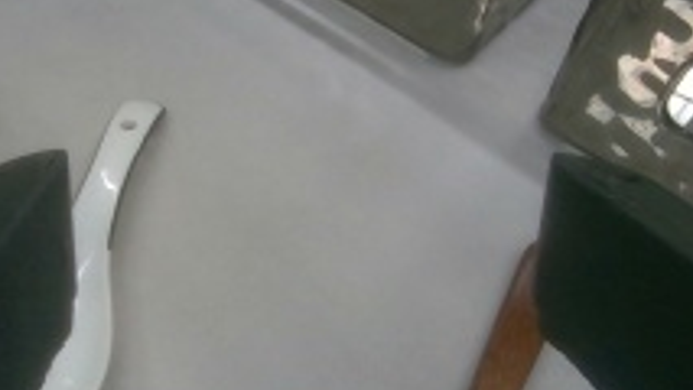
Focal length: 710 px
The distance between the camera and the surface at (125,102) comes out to 9.9 inches.
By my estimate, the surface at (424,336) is 8.8 inches from the camera.
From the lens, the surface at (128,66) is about 10.7 inches away.
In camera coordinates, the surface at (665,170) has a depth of 9.9 inches.
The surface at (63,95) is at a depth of 10.2 inches.
